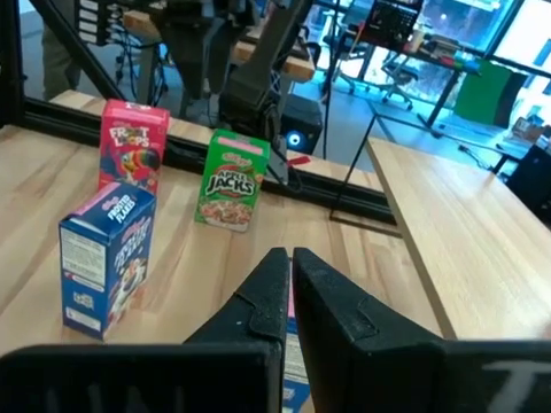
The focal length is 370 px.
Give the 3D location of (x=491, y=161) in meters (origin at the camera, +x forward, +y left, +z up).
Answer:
(3.621, -2.072, 0.436)

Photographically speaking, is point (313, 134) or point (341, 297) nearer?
point (341, 297)

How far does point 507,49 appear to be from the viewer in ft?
12.44

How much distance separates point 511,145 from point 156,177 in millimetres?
4046

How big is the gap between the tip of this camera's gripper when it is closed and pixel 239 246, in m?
0.38

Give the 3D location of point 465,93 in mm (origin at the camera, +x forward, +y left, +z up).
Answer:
(3774, -1904, 1136)

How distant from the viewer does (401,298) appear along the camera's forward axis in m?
0.49

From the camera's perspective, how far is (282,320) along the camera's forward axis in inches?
2.57

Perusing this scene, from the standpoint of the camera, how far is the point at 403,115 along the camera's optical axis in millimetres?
3772

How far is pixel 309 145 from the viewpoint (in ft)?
6.80

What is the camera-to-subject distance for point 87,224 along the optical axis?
0.852 ft

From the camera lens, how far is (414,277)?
1.758 feet

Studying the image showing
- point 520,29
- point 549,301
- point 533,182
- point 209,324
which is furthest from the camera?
point 520,29

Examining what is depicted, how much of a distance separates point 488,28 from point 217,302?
171.32 inches

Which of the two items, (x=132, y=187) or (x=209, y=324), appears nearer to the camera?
(x=209, y=324)

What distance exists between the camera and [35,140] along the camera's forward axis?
54.4cm

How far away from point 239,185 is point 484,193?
12.11 inches

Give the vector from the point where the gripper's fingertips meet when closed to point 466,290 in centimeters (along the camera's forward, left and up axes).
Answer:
(17.8, -13.8, -4.7)

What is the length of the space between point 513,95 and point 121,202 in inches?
171.86

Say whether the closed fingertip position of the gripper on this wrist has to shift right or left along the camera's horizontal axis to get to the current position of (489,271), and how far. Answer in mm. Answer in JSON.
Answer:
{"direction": "right", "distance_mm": 175}

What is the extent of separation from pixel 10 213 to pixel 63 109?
254 mm

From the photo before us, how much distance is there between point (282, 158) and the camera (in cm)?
63.6

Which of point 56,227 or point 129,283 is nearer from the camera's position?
point 129,283

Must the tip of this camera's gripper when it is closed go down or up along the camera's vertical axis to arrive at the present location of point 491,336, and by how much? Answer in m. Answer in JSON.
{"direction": "down", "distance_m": 0.069}

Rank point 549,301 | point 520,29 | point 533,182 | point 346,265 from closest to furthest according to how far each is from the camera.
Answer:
point 549,301 < point 346,265 < point 533,182 < point 520,29

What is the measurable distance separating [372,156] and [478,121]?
3961 millimetres

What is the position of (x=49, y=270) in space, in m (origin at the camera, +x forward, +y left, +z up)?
(0.365, 0.227, -0.064)
